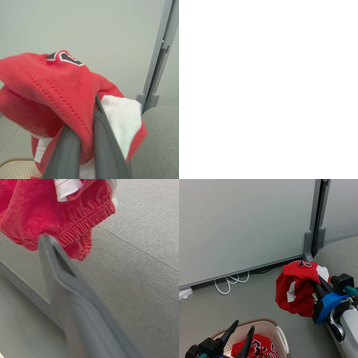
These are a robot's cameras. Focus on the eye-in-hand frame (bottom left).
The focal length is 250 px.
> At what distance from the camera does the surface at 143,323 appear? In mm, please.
The depth is 469 mm.
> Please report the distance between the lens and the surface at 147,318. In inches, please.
About 18.2 in from the camera.
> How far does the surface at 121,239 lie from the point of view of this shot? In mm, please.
Maybe 468 mm.
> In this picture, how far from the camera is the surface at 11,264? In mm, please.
616 mm.
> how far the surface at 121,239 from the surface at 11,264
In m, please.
About 0.285 m apart.
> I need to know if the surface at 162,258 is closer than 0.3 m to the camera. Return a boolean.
False
